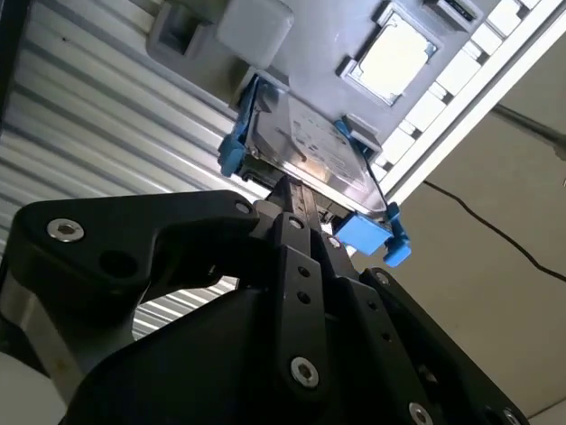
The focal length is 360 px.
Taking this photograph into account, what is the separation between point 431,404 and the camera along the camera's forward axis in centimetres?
7.0

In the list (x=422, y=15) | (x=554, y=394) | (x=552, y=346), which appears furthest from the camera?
(x=554, y=394)

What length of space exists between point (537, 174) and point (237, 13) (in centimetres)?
144.3

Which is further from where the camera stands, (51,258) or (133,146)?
(133,146)

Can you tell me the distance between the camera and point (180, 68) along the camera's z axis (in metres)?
0.296

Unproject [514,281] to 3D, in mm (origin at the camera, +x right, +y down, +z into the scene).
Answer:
(999, 297, 1539)

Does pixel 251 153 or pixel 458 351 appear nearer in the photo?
pixel 458 351

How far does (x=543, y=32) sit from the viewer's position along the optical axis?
287 millimetres

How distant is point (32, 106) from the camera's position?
31.4 cm

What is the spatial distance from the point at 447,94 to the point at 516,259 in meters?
1.451

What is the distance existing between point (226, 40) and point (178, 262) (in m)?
0.112

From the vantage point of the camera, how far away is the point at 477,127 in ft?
3.841

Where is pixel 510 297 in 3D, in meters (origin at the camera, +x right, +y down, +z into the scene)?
(1.019, 0.380, 1.595)

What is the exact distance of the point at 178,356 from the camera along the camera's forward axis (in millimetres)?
65

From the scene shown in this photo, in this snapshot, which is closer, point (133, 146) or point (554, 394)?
point (133, 146)

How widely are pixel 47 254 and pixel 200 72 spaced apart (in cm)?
26.7

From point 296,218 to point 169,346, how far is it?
0.228ft

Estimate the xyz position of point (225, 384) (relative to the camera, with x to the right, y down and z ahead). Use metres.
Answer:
(-0.010, 0.031, 0.064)

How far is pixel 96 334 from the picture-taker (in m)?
0.067

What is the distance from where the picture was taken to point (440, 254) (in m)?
1.451

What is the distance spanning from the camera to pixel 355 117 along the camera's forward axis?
1.036 feet

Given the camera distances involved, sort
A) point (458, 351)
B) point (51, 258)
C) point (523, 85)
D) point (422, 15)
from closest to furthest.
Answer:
point (51, 258) < point (458, 351) < point (422, 15) < point (523, 85)

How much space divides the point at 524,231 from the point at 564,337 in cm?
79.8
